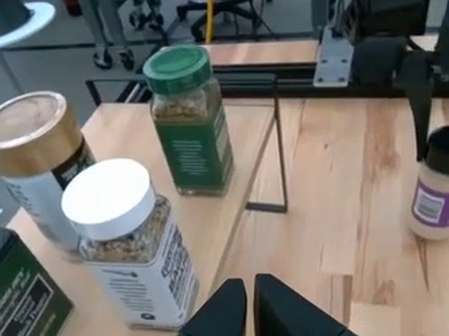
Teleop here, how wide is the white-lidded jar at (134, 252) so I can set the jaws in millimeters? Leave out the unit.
53
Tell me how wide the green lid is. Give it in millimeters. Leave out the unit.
42
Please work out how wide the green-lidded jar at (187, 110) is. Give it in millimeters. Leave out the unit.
49
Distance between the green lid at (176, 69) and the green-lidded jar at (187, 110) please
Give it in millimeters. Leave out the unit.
27
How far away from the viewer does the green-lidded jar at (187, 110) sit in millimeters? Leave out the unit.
288
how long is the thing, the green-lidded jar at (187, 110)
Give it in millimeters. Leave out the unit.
110
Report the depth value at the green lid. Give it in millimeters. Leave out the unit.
275
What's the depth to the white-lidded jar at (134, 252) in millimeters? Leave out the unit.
213
